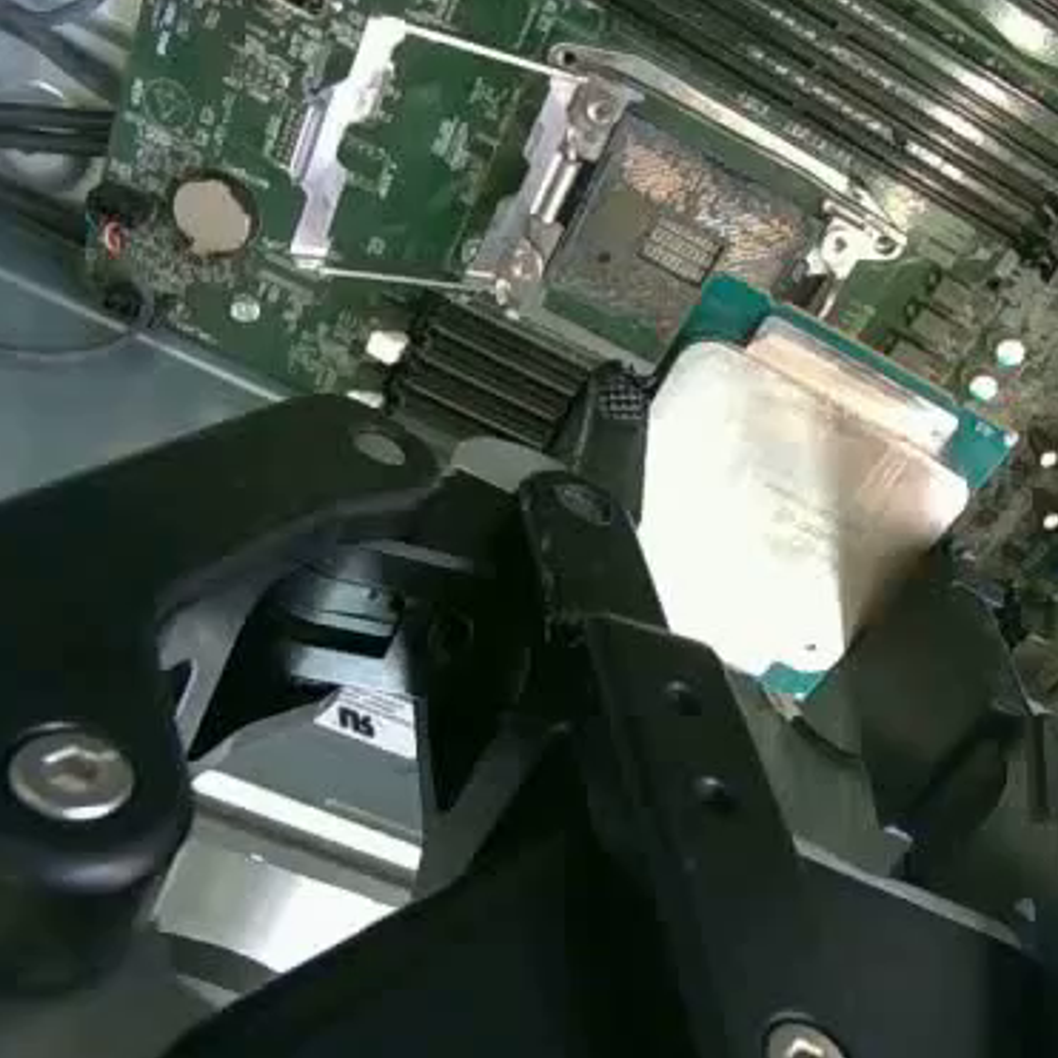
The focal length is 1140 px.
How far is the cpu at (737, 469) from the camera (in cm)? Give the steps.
True span ≈ 3.9 cm
Opposite edges: (648, 417), (902, 566)
Apparent span = √((902 - 648)² + (566 - 417)²) = 294 px
Distance from the camera = focal length · true span / apparent span = 1140 · 3.9 / 294 = 15.1 cm
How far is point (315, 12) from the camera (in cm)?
26.5
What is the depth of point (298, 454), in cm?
9.4
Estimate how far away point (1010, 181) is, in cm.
28.8
